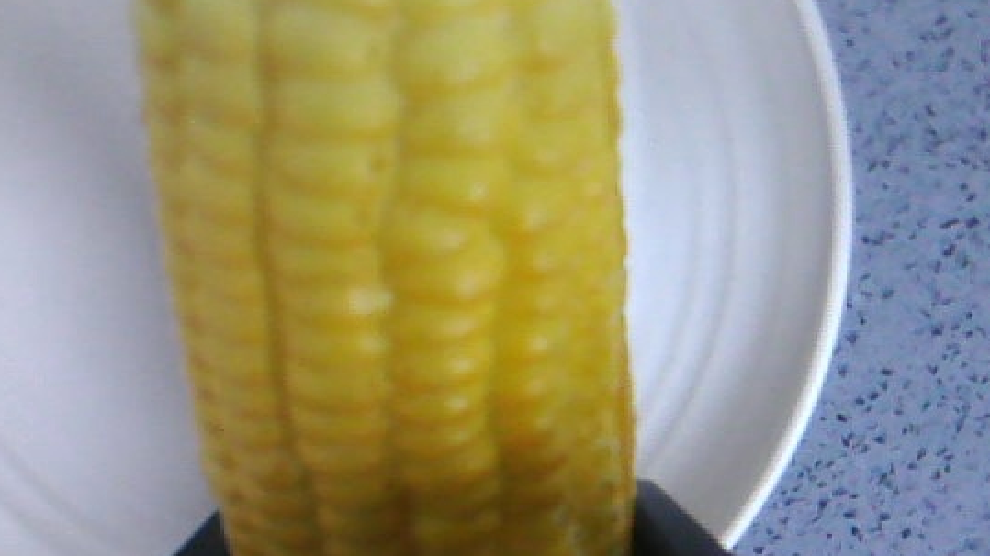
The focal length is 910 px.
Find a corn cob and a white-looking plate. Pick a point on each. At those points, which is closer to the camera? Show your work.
Corn cob: pixel (382, 118), depth ~ 7.3 cm
White-looking plate: pixel (37, 481), depth ~ 18.9 cm
Compare the depths: 7.3 < 18.9
Closer to the camera: corn cob
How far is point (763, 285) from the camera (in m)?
0.171
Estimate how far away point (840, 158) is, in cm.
15.6
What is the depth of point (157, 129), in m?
0.085
